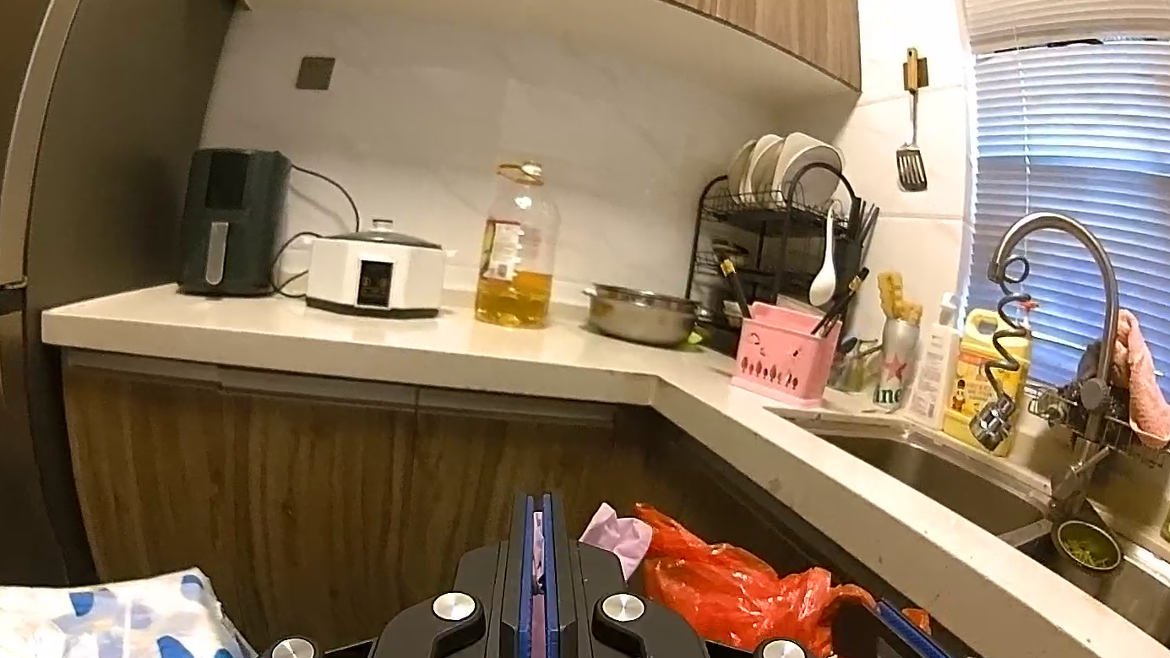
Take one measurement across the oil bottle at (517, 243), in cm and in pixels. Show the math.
Real span ≈ 15.0 cm
Opposite edges: (483, 239), (555, 248)
Span in the image = √((555 − 483)² + (248 − 239)²) = 73 px
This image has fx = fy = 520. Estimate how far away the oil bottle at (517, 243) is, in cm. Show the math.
Distance from the camera = focal length × real span / span in the image = 520 × 15.0 / 73 = 106.8 cm
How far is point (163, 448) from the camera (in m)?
0.625
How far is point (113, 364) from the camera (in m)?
0.575
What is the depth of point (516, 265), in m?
1.007
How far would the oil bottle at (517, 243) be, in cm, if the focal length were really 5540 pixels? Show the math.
Distance from the camera = focal length × real span / span in the image = 5540 × 15.0 / 73 = 1138.4 cm
